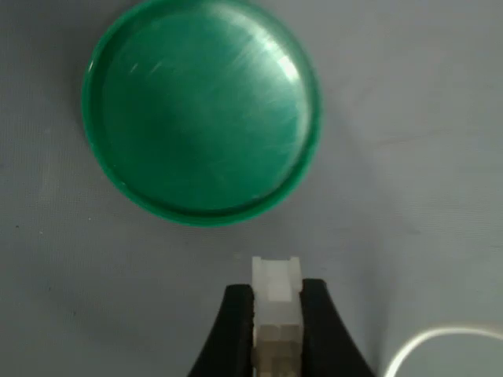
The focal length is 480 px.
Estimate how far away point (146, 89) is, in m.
0.176
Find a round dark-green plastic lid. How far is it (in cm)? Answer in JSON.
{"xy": [201, 110], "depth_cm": 17.9}
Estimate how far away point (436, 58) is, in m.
0.177
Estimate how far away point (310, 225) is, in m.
0.201
